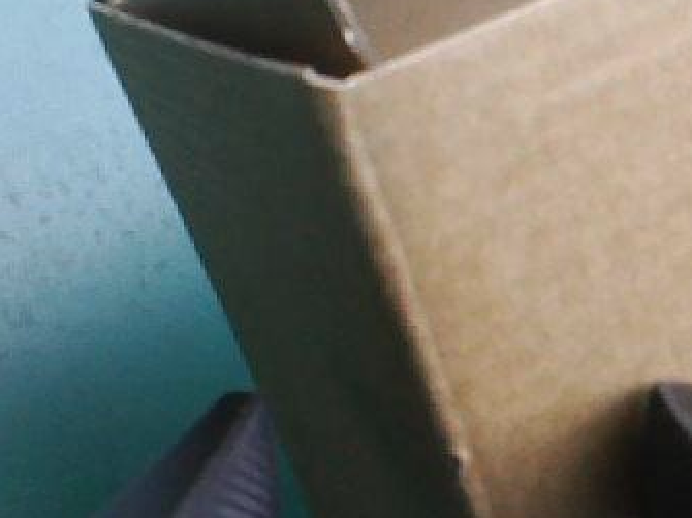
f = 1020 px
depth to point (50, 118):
37.3 centimeters
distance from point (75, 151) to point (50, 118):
1.4 centimeters
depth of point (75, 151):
37.4 centimeters
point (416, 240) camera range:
10.1 centimeters
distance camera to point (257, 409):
11.3 centimeters
